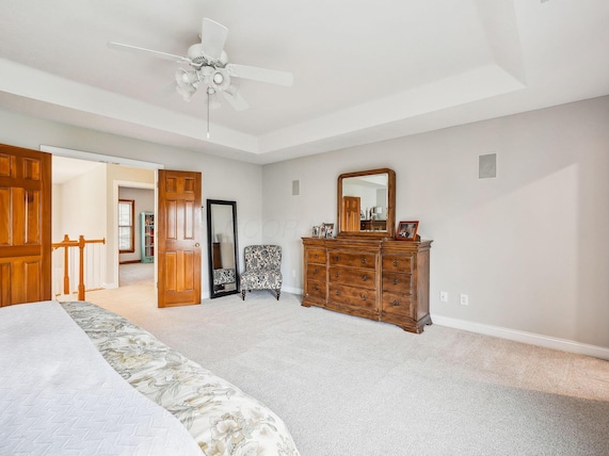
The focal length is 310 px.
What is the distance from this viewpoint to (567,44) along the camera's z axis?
225 cm

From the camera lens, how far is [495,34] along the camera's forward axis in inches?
93.9

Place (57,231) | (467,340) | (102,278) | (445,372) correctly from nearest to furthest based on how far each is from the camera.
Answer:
(445,372)
(467,340)
(102,278)
(57,231)

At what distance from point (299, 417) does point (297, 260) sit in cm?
358

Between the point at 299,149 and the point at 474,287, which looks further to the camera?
the point at 299,149

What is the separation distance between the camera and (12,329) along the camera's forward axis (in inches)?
60.3

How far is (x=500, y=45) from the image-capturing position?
8.15 feet

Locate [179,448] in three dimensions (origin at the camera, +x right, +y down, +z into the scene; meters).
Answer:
(-0.32, 0.56, 0.78)

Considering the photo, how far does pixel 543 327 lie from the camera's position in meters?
3.32

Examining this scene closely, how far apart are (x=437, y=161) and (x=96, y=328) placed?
12.7ft

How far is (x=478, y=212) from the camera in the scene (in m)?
3.69

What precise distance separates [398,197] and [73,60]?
152 inches

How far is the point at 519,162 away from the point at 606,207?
0.82 m

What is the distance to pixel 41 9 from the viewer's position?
205 cm

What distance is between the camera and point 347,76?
10.1ft

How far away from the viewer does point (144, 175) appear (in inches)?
273

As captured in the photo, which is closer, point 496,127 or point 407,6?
point 407,6

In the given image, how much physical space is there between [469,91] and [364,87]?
3.31ft

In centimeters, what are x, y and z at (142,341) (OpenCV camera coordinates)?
(-82, 57, 155)

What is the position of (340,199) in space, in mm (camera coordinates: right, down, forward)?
(551, -438, 4873)

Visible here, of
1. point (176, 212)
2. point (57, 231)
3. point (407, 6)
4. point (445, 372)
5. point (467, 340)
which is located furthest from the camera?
point (57, 231)

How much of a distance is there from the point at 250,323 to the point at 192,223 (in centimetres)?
186

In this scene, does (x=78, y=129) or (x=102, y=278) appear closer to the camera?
(x=78, y=129)
